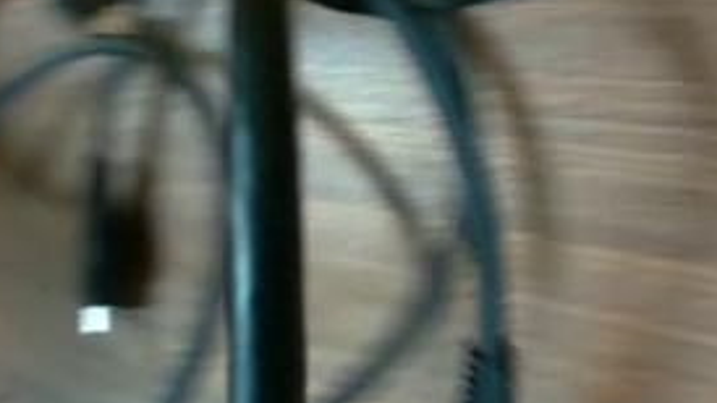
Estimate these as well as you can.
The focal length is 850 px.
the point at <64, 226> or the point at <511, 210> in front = the point at <511, 210>
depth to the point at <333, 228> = 21.2 centimetres
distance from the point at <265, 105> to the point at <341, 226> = 14.1 centimetres
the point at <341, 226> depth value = 21.1 centimetres
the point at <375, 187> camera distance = 20.5 centimetres
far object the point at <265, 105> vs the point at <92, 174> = the point at <92, 174>
